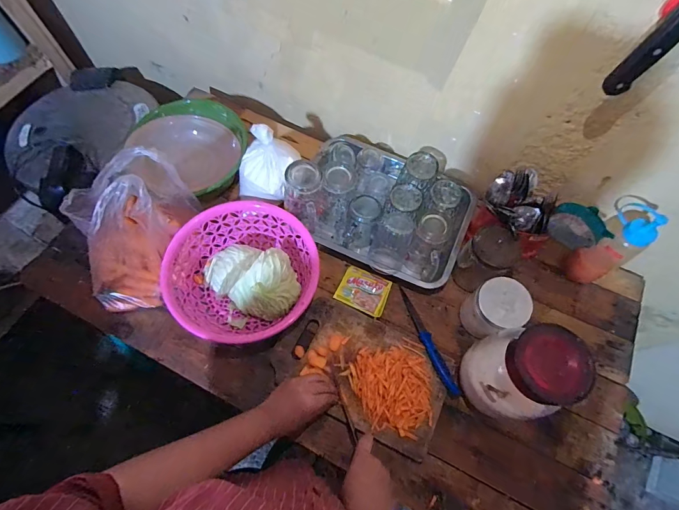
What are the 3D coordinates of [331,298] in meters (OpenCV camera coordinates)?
(-0.015, 0.083, 0.687)

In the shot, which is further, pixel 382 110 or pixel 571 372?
pixel 382 110

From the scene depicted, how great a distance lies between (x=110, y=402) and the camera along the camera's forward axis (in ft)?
4.407

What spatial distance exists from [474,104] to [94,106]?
2.978 feet

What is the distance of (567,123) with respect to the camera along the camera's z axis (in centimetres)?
58.4

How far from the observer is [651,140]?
1.783 ft

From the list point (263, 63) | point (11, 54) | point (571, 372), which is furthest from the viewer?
point (11, 54)

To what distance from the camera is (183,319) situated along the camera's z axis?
58.4 cm

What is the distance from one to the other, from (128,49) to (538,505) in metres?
1.458

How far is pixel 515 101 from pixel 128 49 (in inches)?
42.51

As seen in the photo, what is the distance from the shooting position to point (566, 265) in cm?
71.7

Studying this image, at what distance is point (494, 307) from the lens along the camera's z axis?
0.603 metres

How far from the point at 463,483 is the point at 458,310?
287mm

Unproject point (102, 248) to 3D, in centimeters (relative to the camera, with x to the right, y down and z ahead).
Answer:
(-37.3, -0.9, 57.3)

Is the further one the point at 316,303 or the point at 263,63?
the point at 263,63

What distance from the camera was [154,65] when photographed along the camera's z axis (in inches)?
41.13

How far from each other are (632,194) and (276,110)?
747 millimetres

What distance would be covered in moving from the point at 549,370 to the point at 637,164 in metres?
0.367

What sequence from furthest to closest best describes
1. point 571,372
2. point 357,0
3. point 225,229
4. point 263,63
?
point 263,63 > point 225,229 > point 357,0 > point 571,372

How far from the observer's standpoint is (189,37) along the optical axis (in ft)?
2.999

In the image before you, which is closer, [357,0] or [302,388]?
[302,388]

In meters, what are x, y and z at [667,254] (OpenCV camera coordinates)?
(0.611, 0.000, 0.691)

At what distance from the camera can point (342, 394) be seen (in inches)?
24.22
